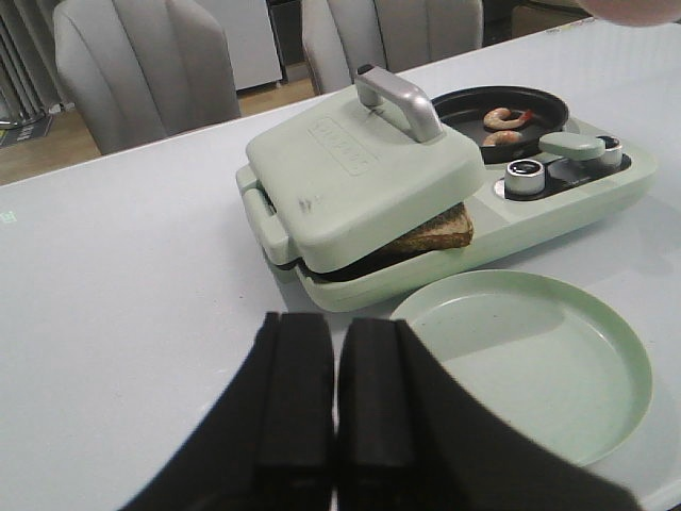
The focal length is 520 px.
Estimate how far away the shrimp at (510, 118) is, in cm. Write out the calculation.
Physical size ≈ 5.1 cm
Opposite edges: (483, 118), (530, 118)
Size in the image = 530 − 483 = 47 px
Depth = focal length × physical size / size in the image = 520 × 5.1 / 47 = 56.4 cm
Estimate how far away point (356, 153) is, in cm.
46.2
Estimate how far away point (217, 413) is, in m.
0.080
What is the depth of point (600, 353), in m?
0.378
